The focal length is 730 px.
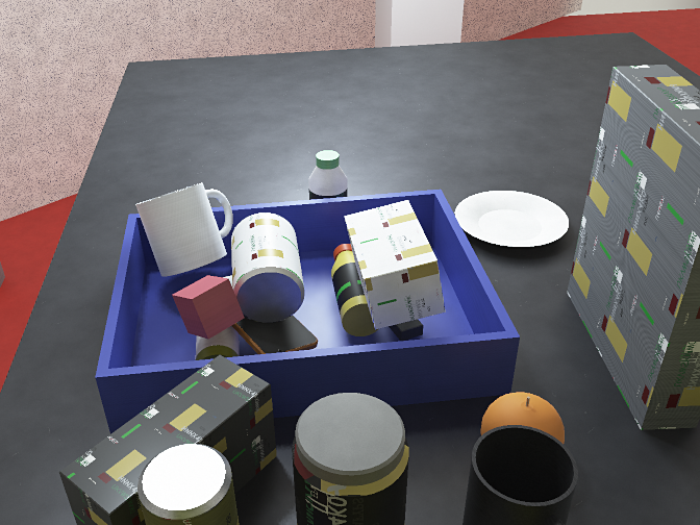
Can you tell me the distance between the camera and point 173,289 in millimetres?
890

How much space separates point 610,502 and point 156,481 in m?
0.387

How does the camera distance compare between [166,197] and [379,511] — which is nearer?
[379,511]

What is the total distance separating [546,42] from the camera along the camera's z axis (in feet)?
5.523

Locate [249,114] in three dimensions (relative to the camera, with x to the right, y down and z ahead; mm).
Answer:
(-189, -279, 1356)

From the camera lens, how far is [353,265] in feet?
2.788

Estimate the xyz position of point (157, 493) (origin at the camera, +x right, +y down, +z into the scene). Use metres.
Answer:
(-0.132, 0.158, 0.492)

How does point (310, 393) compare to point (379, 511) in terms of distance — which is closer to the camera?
point (379, 511)

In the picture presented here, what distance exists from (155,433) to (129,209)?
557mm

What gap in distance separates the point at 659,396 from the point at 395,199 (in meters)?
0.396

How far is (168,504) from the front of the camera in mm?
484

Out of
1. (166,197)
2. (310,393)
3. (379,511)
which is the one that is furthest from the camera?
(166,197)

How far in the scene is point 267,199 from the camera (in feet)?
3.554

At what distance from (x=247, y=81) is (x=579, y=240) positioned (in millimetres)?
885

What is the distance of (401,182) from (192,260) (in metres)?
0.417

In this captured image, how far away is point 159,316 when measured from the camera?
2.773 feet

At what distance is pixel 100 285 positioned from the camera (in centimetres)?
90.1

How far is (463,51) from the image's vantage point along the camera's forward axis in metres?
1.638

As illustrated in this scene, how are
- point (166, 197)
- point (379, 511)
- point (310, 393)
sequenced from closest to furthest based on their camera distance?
point (379, 511) → point (310, 393) → point (166, 197)

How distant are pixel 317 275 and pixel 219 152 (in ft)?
1.340

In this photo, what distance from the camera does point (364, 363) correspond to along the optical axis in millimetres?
692

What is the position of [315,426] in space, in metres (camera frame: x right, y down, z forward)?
(-0.025, 0.118, 0.523)
